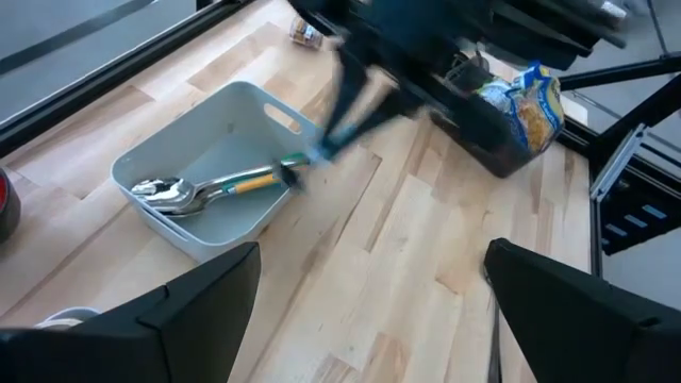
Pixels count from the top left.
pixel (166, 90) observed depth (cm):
48
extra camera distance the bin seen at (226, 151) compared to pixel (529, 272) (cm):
36
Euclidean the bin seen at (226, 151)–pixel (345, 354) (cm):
29
